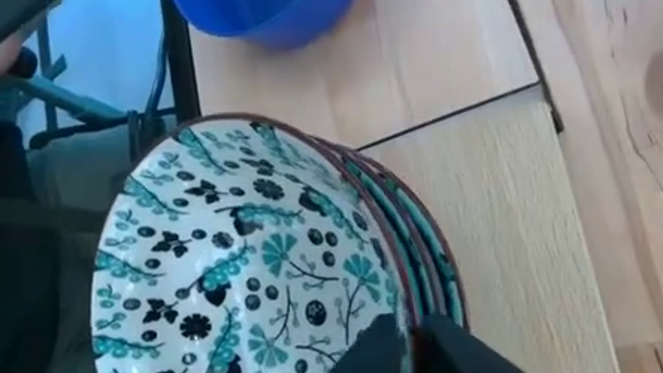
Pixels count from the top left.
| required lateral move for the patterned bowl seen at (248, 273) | Left. |
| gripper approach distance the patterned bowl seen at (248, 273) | 2 in. |
